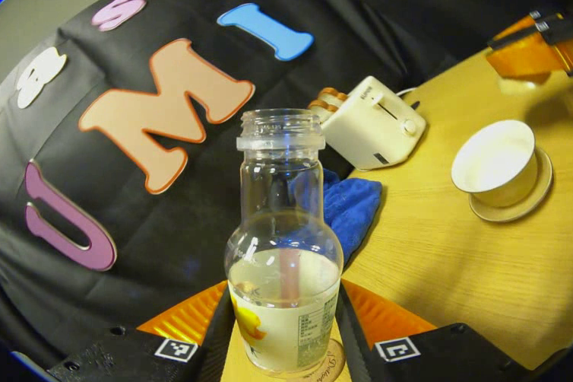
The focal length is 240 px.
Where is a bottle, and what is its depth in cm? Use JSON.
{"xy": [284, 254], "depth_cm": 9.6}
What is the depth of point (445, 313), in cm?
13.8
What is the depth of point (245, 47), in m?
0.54
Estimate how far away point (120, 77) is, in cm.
45.6
